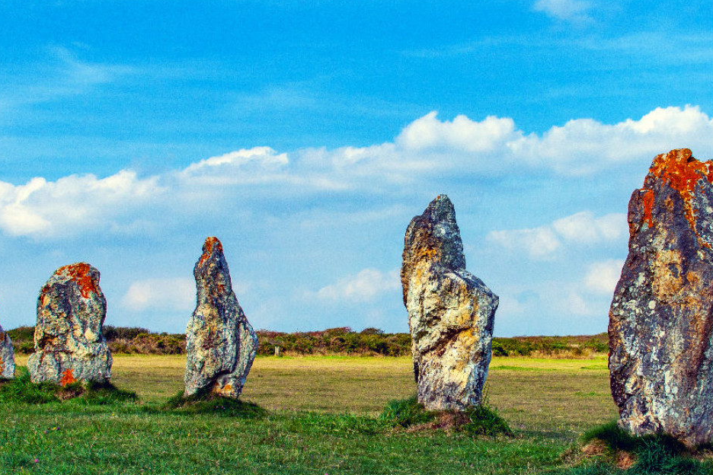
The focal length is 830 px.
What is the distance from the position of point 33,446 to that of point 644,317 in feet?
31.2

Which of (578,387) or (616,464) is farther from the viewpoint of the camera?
(578,387)

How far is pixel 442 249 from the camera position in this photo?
19.4 metres

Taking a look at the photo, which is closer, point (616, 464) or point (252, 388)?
point (616, 464)

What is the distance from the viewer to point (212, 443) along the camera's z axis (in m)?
14.2

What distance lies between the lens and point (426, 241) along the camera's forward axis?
1957 centimetres

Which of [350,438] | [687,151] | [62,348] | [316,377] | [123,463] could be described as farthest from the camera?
[316,377]

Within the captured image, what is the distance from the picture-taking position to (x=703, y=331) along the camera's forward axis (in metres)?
12.3

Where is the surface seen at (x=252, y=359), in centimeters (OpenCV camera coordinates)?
(-272, 319, 2155)

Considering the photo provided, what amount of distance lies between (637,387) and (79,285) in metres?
18.0

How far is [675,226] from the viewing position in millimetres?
12938

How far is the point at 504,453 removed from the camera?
14.4 meters

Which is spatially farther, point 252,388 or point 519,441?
point 252,388

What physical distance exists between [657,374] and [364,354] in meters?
49.7

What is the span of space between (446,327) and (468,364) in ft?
3.03

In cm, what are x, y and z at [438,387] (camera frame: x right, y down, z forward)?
(180, 329, 1823)

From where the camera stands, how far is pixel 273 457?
12.9m

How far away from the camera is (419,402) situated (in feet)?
60.3

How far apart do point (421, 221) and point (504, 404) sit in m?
8.91

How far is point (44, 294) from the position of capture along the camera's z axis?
81.9 ft

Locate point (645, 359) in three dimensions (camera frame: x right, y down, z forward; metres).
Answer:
(4.37, 1.85, 12.61)

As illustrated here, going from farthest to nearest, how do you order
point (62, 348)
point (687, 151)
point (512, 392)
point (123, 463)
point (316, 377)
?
point (316, 377)
point (512, 392)
point (62, 348)
point (687, 151)
point (123, 463)

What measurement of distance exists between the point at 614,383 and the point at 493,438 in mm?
4221
